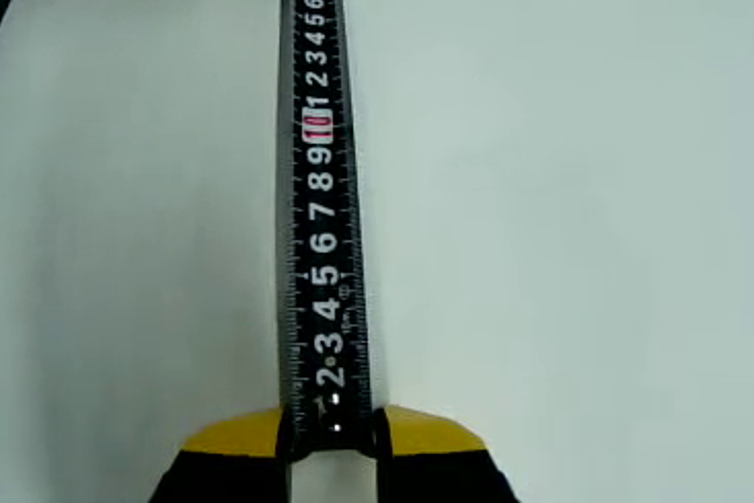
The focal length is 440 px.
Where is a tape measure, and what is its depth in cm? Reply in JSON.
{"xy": [325, 335], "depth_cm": 11.8}
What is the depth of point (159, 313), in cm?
13.7
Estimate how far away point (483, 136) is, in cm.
15.8
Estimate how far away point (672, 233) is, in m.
0.147
